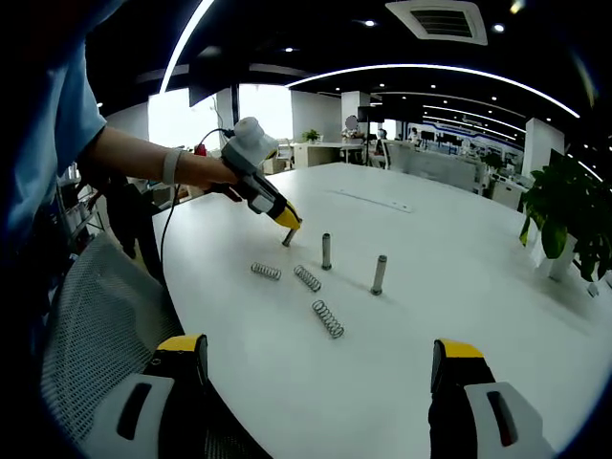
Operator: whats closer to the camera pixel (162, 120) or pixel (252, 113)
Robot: Pixel (162, 120)
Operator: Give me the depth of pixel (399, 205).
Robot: 56.5 cm
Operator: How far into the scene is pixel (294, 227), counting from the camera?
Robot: 34.7 cm
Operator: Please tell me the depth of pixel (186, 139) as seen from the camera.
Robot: 319.5 cm
